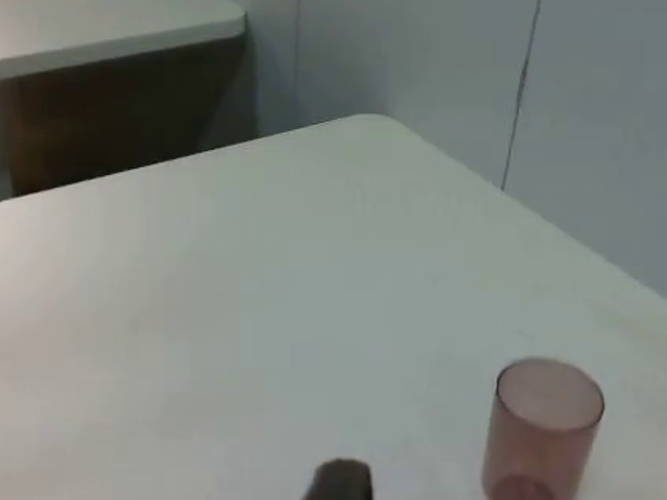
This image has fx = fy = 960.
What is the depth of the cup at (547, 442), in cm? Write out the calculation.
Actual size ≈ 6.4 cm
Edges: (488, 433), (590, 450)
Size in the image = sqrt((590 - 488)^2 + (450 - 433)^2) = 103 px
Depth = focal length * actual size / size in the image = 960 * 6.4 / 103 = 59.7 cm
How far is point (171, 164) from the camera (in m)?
1.01
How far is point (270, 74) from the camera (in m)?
1.37
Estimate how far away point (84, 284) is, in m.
0.82
